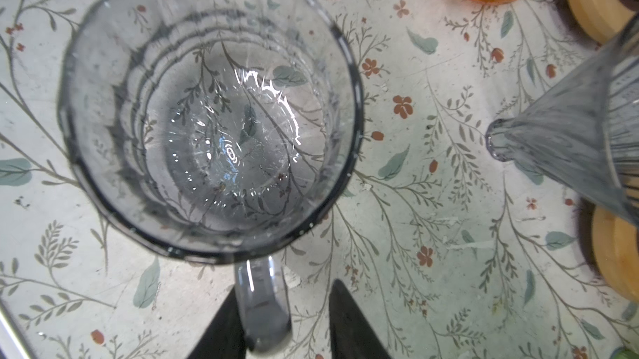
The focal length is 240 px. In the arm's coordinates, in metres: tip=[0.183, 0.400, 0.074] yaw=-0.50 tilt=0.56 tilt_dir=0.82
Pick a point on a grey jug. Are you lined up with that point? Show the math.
Grey jug: pixel (210, 110)
Where the gripper would land: (273, 247)
Gap right in the picture ≈ -0.042 m
Gap up in the picture ≈ 0.084 m
Picture right, in the arm's axes = (cos(yaw), sin(yaw)) = (cos(-0.50), sin(-0.50)) = (0.878, -0.479)
Picture up, in the arm's axes = (-sin(yaw), cos(yaw)) = (0.479, 0.878)
Move = gap right * picture right + gap up * picture up = -0.042 * (0.878, -0.479) + 0.084 * (0.479, 0.878) = (0.003, 0.094) m
New position = tip + move = (0.183, 0.400) + (0.003, 0.094) = (0.186, 0.494) m
Length of the move = sqrt(0.003^2 + 0.094^2) = 0.094 m
Lined up (within 0.02 m)? 0.094 >= 0.02, so no
